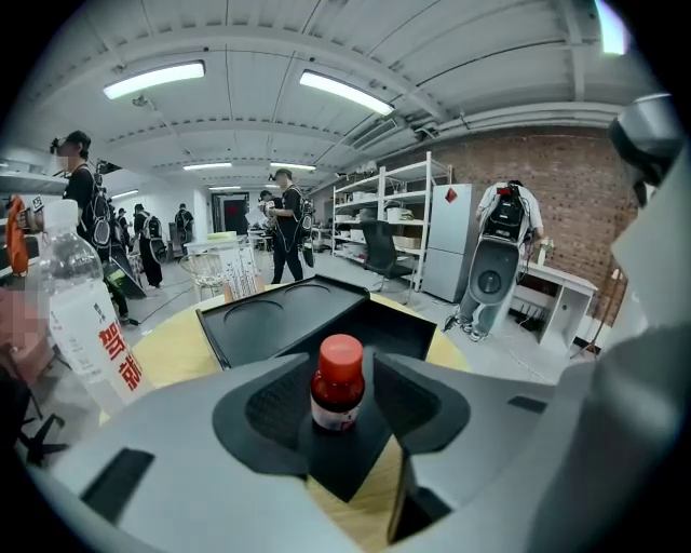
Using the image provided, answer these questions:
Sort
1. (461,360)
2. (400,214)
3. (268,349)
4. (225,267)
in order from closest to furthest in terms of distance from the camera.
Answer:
(268,349), (461,360), (225,267), (400,214)

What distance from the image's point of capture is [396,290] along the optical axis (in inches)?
93.66

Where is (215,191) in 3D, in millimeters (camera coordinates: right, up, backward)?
(-4145, 2743, -4081)

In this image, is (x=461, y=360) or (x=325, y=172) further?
(x=325, y=172)

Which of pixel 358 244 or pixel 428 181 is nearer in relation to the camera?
pixel 428 181

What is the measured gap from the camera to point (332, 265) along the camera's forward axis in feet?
12.509

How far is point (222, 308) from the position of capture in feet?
0.677

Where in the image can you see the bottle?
(337, 383)

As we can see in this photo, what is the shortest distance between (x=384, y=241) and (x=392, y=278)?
399 mm

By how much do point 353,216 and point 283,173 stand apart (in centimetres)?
296.8

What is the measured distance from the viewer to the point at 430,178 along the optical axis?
1.854 m

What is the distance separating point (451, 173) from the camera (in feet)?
6.871

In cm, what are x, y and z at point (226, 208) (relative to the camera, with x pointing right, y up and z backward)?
(-385.7, 222.0, -441.8)

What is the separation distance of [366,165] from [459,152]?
5.838ft

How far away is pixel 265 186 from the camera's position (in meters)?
4.757

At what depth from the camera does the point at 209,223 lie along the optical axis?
14.458 feet

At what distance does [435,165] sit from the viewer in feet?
6.196

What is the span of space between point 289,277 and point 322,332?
9.361 feet
